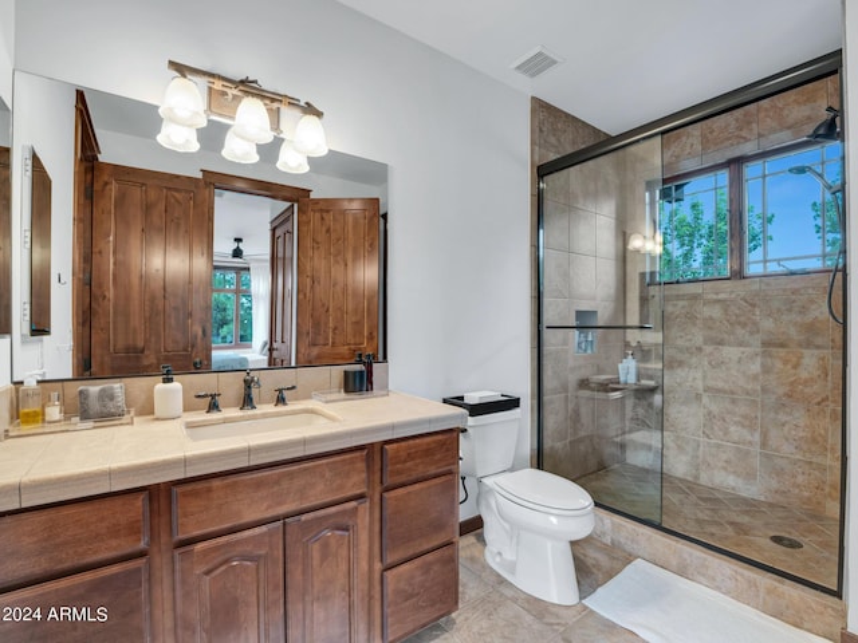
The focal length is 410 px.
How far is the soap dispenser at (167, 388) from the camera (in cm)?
139.8
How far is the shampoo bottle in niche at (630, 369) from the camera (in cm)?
267.6
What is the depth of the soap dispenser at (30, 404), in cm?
123.9
